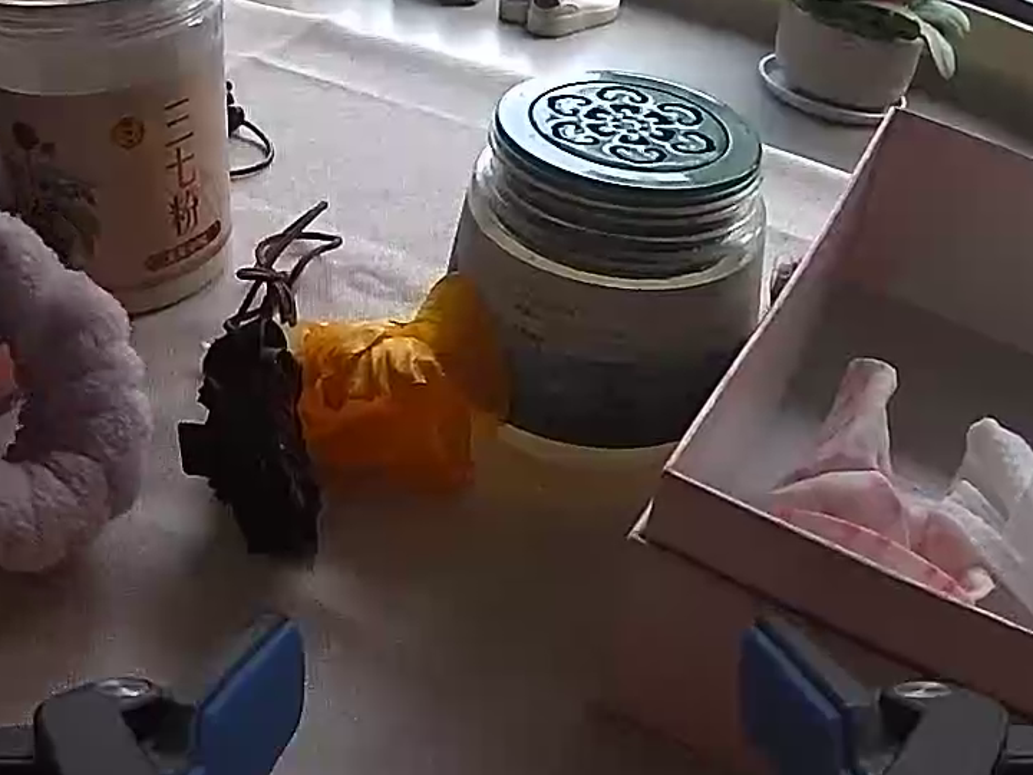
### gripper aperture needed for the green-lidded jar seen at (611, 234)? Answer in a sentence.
The green-lidded jar seen at (611, 234) has a width of 7.5 centimetres.

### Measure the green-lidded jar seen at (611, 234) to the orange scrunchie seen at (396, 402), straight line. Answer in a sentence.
The direct distance between the green-lidded jar seen at (611, 234) and the orange scrunchie seen at (396, 402) works out to 6.5 centimetres.

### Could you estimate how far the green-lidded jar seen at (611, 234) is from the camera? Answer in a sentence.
Looking through the camera, the green-lidded jar seen at (611, 234) is about 23.6 centimetres away.

